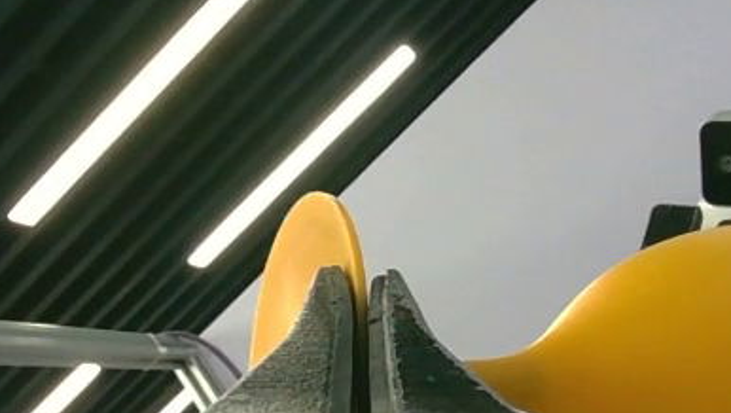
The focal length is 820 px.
[request] From the viewpoint of this shot, is point <82, 186> under 4 m away?
[reply] Yes.
[request] How far is point <644, 125> from where the picture was taken?
[reply] 0.88 m.
[request] Determine whether point <586, 82> is positioned at a distance of less than 0.6 m from the camera.
[reply] No.
[request] Who's farther from the camera here, point <177, 402> or point <347, 80>?
[reply] Point <177, 402>.
[request] How far into the scene is point <190, 186>, counting from the camera?
[reply] 2.78 m.
